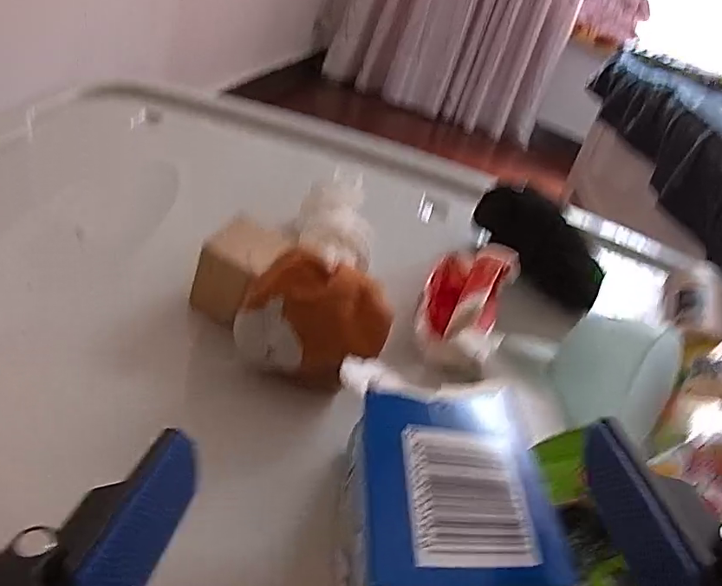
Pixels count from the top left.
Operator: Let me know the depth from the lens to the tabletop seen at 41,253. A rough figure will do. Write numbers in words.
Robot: twenty-two centimetres
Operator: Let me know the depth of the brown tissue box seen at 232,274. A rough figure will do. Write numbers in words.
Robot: twenty-one centimetres
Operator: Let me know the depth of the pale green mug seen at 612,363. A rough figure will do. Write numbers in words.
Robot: twenty-two centimetres
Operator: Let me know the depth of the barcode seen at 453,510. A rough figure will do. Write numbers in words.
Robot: eleven centimetres
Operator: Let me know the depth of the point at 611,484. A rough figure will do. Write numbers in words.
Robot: nine centimetres
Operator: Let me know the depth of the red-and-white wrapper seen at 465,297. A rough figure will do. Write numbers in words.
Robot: twenty-four centimetres
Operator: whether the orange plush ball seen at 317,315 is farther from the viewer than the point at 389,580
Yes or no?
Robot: yes
